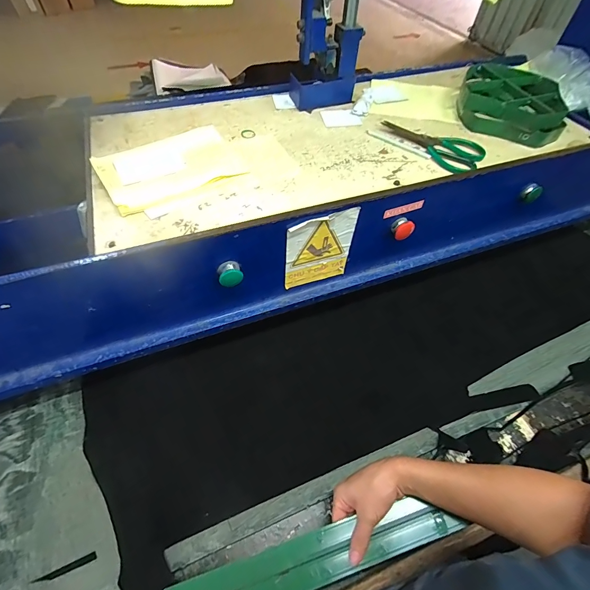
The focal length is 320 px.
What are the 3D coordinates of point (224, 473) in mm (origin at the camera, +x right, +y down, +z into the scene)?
(-123, 313, 565)

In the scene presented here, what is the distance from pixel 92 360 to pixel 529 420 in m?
0.845

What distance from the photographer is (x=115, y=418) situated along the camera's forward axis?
0.602 meters

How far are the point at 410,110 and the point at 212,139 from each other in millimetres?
496

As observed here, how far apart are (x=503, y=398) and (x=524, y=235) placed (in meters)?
0.404

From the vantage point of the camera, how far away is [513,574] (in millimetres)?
242

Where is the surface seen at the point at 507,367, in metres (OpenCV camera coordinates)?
(0.456, 0.157, 0.691)

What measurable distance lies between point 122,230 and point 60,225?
148mm

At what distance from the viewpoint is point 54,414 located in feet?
1.972

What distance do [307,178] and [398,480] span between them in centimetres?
49.7

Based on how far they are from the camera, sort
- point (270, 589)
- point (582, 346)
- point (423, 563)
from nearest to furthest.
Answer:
point (270, 589) → point (423, 563) → point (582, 346)

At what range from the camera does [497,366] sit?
0.692 metres

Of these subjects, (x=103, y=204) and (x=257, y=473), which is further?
(x=257, y=473)

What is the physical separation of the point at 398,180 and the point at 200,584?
70.5 centimetres

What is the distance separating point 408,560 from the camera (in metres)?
0.505

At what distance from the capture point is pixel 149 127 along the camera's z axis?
2.121 ft

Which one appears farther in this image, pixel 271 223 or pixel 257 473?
pixel 257 473

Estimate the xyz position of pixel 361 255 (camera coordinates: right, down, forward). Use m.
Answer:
(0.133, -0.078, 0.638)

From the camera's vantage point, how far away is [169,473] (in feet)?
1.834

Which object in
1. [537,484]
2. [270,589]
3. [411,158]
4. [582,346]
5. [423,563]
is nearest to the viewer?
[537,484]

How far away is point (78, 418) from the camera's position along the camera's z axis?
1.966ft

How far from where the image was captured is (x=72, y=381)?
0.641 metres

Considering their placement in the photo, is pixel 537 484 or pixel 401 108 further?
pixel 401 108
